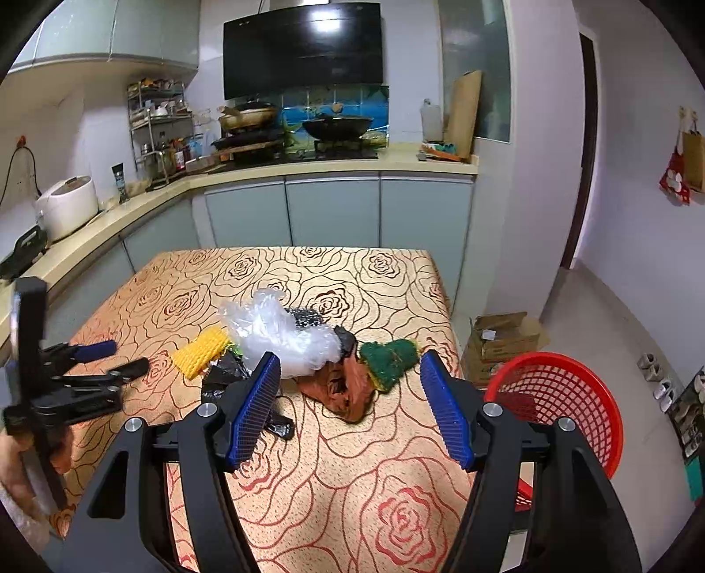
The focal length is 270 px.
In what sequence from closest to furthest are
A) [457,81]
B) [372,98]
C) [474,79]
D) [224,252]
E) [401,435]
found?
[401,435]
[224,252]
[474,79]
[457,81]
[372,98]

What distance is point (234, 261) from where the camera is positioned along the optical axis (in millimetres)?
508

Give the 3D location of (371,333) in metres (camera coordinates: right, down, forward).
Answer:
(0.023, 0.058, 0.331)

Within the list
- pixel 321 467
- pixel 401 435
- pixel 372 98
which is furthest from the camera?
pixel 372 98

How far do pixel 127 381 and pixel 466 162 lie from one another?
1183mm

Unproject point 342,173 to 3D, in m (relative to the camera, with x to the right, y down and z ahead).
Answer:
(-0.037, -0.421, 0.956)

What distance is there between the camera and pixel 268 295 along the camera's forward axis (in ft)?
0.838

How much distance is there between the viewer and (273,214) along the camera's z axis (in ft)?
3.393

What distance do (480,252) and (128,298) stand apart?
3.655ft

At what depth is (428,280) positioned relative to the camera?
0.429 metres

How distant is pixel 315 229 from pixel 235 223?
34.7cm

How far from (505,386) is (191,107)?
6.143 feet

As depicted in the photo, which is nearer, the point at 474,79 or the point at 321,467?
the point at 321,467

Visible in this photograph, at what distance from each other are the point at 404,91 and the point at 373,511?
163.2 centimetres

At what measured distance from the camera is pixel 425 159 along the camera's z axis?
3.131ft

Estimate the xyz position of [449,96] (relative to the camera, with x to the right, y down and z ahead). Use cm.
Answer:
(50.1, -98.6, 109.0)

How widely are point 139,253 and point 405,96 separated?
1.451 metres

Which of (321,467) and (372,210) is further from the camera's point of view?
(372,210)

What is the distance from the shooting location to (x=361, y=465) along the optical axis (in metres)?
0.194

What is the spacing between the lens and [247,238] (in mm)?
1089

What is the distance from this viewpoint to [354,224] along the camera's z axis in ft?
3.477

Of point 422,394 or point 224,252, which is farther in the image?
point 224,252

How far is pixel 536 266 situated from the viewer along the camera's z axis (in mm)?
848
